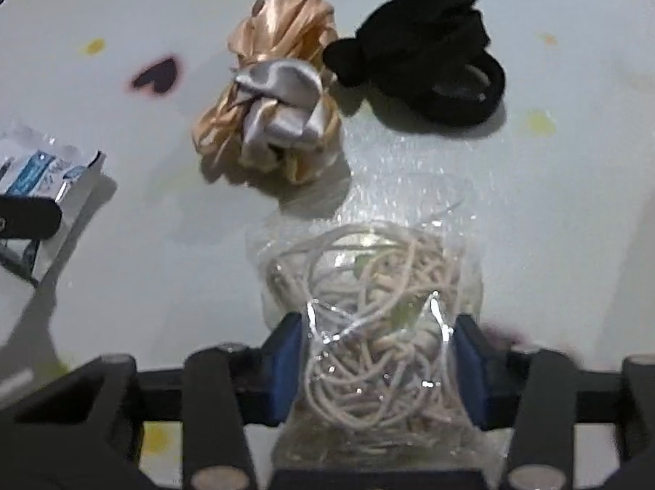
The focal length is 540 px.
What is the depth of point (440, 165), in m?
0.241
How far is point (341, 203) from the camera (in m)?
0.234
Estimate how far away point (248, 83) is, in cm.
22.2
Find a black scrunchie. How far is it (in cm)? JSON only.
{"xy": [422, 44], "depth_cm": 22.8}
